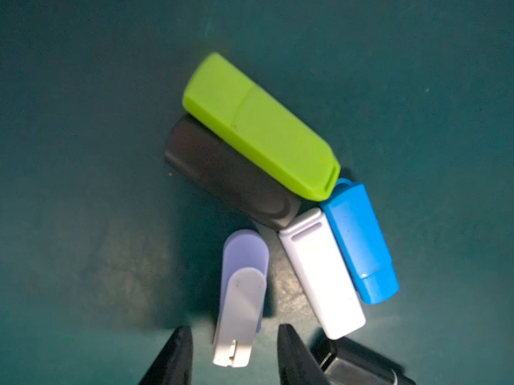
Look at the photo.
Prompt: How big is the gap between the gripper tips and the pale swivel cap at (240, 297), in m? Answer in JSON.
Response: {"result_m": 0.016}

